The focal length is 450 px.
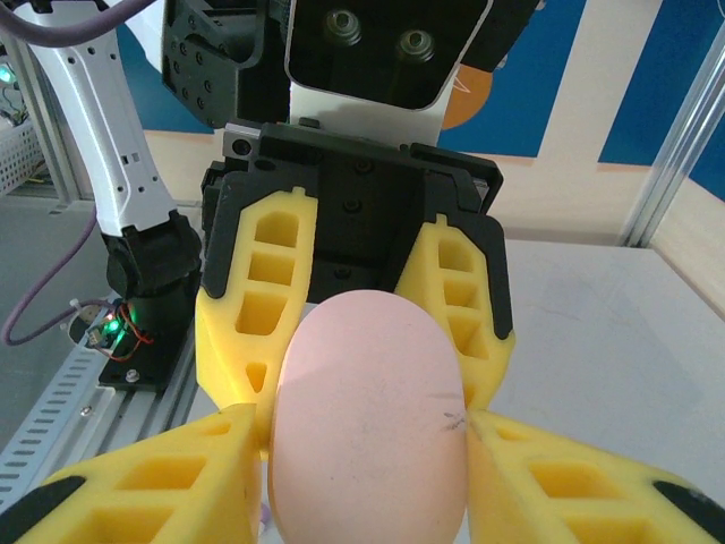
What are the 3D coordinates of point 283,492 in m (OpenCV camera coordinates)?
(-0.014, 0.040, 0.081)

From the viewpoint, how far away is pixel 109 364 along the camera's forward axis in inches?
18.63

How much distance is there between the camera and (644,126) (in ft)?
2.37

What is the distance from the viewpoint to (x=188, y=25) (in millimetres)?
219

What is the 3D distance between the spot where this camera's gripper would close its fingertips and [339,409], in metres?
0.01

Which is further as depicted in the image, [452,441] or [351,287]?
[351,287]

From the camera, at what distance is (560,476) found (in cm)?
7.1

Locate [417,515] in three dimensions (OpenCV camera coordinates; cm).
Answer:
(1.0, 4.5, 8.1)

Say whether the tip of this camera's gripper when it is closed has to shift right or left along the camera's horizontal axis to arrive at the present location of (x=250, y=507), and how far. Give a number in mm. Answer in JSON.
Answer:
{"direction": "left", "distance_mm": 21}

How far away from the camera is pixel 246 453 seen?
74 mm

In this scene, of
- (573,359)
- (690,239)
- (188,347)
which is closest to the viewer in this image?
(188,347)

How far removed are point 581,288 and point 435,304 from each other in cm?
64.2

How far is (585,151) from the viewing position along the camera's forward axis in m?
0.75

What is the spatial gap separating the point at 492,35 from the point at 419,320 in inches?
2.94

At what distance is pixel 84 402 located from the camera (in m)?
0.44

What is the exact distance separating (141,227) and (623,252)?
0.76m

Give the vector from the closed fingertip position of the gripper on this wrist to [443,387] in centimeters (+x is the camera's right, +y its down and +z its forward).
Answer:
(1.6, -0.9, 0.0)

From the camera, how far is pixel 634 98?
0.69 meters

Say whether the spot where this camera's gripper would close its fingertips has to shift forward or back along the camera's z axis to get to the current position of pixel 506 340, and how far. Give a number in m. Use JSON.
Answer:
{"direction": "forward", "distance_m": 0.024}

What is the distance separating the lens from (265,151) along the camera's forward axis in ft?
0.44

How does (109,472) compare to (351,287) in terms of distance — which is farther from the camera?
(351,287)

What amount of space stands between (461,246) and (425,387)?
0.167ft

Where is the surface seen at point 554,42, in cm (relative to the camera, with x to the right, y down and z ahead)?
(28.4, -33.6, 64.5)

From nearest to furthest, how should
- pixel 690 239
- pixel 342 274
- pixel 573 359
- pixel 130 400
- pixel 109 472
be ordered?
pixel 109 472 → pixel 342 274 → pixel 130 400 → pixel 573 359 → pixel 690 239

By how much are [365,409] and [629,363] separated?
57.9cm

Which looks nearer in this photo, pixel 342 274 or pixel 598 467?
pixel 598 467

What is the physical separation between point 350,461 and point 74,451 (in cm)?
42.9
